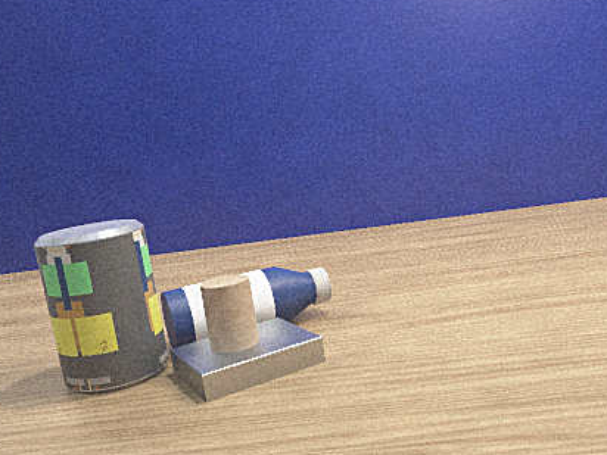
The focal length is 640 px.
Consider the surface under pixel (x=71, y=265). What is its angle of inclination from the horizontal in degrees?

90 deg.

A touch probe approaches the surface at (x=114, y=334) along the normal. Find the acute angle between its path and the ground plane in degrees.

0 deg.

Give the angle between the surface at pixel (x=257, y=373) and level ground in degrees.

90 deg.

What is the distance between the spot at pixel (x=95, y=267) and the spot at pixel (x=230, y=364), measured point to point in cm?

11 cm.

